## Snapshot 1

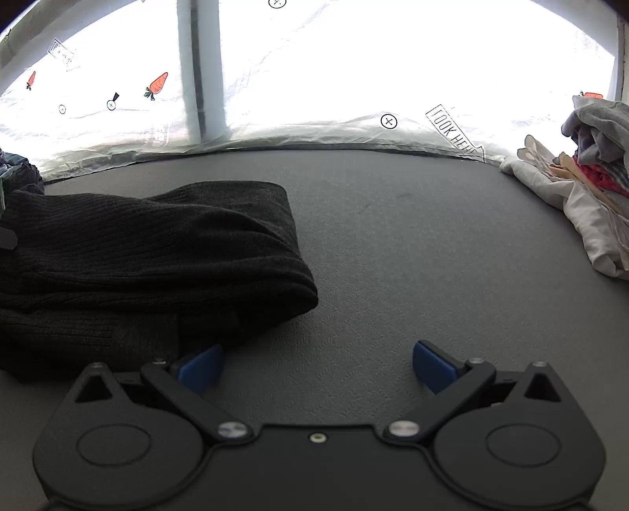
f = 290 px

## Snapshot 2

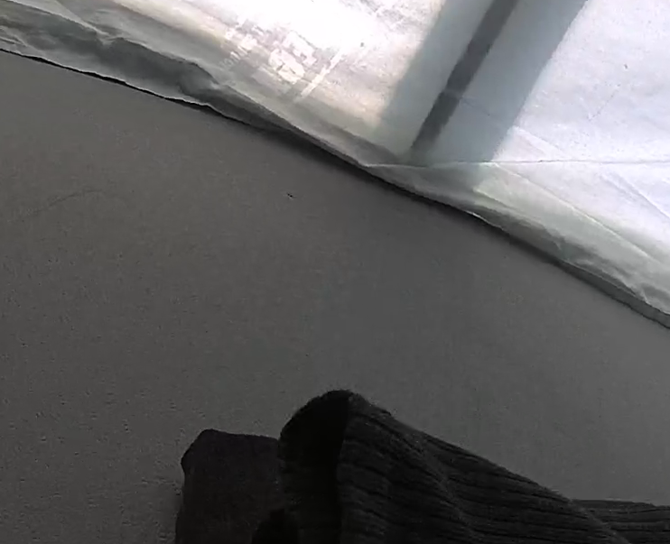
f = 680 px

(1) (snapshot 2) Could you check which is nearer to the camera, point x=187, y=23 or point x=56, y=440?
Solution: Point x=56, y=440
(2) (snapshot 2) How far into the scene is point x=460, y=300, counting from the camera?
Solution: 0.410 m
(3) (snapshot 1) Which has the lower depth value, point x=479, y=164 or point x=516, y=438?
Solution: Point x=516, y=438
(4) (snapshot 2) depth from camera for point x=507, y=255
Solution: 0.485 m
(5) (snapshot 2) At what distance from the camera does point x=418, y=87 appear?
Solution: 0.478 m
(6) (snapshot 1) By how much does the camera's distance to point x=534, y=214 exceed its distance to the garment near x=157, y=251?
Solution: 0.172 m
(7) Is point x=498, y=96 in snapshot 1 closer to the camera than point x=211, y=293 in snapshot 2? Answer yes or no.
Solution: No
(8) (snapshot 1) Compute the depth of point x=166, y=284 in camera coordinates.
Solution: 0.121 m
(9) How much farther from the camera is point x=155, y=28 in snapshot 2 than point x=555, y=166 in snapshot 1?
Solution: 0.190 m
